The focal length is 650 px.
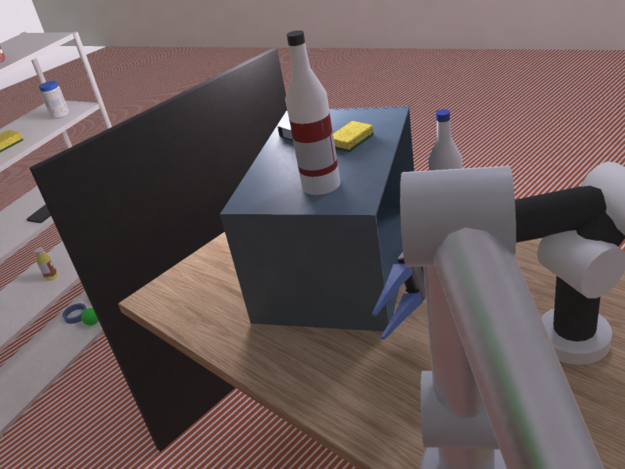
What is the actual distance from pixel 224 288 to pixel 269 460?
645 millimetres

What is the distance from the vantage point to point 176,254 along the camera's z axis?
180.0 cm

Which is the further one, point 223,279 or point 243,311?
point 223,279

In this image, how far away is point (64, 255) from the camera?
247.8 cm

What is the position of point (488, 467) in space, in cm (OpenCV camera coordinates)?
(25.7, 34.1, 95.5)

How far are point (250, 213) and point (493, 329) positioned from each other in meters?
0.684

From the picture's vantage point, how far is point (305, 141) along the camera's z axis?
119.2 cm

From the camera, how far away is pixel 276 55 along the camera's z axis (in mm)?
1859

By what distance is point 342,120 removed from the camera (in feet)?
4.962

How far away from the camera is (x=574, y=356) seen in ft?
3.817

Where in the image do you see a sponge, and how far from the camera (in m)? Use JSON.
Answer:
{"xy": [352, 136], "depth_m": 1.383}

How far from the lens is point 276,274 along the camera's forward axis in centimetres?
130.8

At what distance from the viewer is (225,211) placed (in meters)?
1.258

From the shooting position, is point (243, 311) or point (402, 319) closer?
point (402, 319)

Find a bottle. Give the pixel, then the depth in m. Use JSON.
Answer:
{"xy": [310, 123], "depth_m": 1.170}

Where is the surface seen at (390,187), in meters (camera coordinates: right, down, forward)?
(0.197, -0.120, 1.655)

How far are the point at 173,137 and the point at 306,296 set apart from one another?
62.2cm

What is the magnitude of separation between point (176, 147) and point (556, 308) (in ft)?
3.323

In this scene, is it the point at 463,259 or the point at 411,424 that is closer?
the point at 463,259
